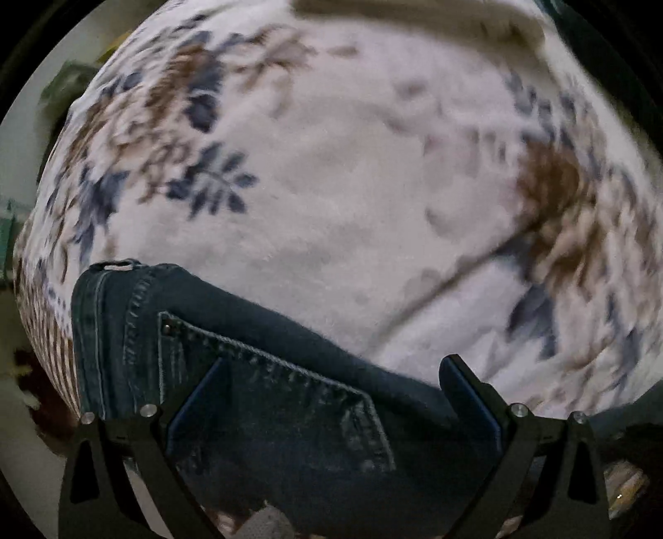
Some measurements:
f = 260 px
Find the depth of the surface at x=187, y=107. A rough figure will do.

0.17 m

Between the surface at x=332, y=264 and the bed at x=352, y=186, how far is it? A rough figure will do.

0.05 m

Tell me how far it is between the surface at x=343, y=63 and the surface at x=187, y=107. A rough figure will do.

0.15 m

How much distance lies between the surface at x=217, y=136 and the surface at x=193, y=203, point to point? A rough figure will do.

0.06 m

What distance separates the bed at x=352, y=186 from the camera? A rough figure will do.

0.16 m

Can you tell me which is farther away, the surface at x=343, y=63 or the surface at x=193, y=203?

The surface at x=193, y=203

